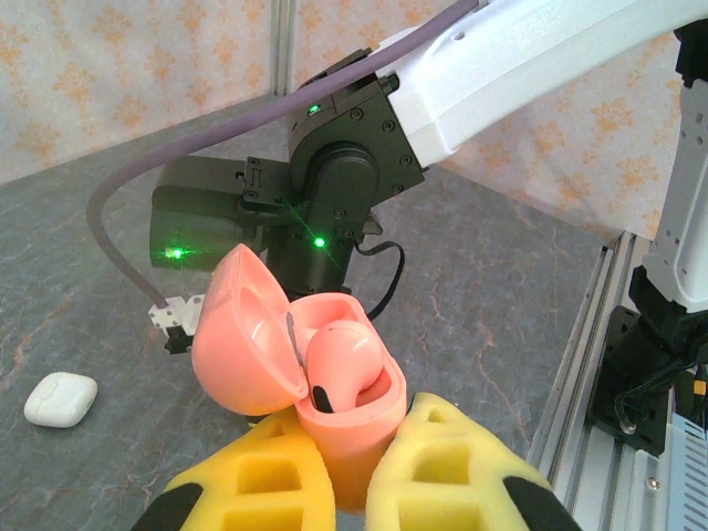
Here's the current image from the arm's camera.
Input: Could you tell me how far apart the point at (606, 233) and the salmon-pink charging case located at (349, 426) really are? Reply in plain English.
Output: Straight-line distance, the point at (606, 233) to the salmon-pink charging case located at (349, 426): 79.9 cm.
Input: From this vantage point, how far off is the salmon-pink charging case located at (349, 426)? Answer in a sentence.
Output: The salmon-pink charging case located at (349, 426) lies at roughly 7.3 cm from the camera.
Input: Is the point at (445, 342) more than 71 cm from where the picture was taken?
Output: No.
